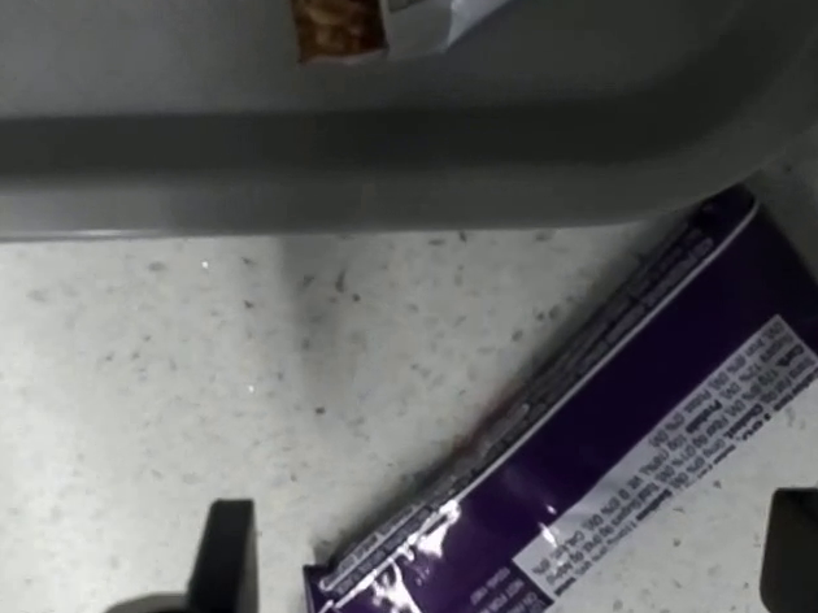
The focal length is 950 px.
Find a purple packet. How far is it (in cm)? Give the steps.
Pixel: (596, 450)
Edges: (500, 411), (618, 542)
Span in pixels = √((618 − 500)² + (542 − 411)²) = 176 px
Physical span ≈ 3.5 cm
Depth = focal length × physical span / span in pixels = 950 × 3.5 / 176 = 18.9 cm
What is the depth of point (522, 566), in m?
0.194
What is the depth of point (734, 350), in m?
0.182
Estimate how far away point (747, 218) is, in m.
0.178
